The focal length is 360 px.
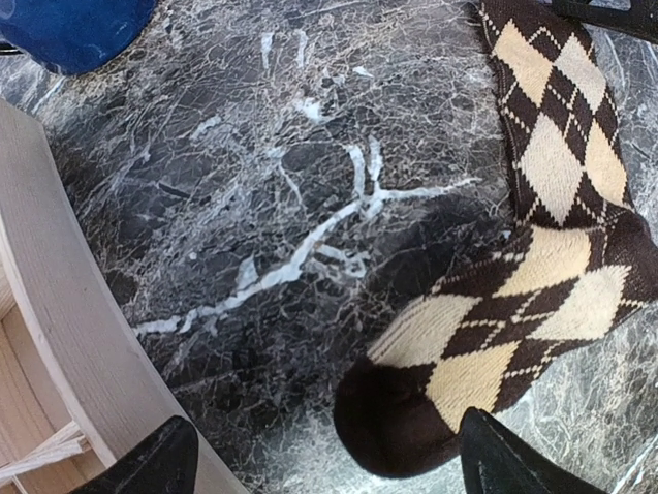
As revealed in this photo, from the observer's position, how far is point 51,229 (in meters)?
0.115

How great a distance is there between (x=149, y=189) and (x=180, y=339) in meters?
0.067

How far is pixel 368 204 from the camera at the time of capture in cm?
14.1

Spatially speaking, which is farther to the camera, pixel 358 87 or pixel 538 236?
pixel 358 87

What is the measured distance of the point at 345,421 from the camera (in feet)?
0.398

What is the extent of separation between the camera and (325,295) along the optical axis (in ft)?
0.449

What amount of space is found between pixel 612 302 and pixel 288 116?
156mm

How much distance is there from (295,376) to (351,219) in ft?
0.216

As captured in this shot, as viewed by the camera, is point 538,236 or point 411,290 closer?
point 538,236

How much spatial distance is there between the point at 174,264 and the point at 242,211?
0.120 ft

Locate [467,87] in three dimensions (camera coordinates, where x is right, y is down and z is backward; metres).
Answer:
(0.065, -0.075, -0.147)

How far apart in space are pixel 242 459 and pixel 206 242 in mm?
93

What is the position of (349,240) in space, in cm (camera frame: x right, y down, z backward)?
(0.8, -0.3, -13.9)

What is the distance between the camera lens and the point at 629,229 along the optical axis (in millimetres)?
108

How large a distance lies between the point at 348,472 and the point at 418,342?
6.7cm

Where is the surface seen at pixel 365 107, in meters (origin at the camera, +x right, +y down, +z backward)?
(0.016, -0.060, -0.146)

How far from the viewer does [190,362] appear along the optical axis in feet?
0.438

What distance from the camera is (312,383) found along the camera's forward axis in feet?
0.435

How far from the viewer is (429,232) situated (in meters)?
0.139

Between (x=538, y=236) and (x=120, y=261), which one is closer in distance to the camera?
(x=538, y=236)

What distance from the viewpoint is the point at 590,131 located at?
0.138 metres
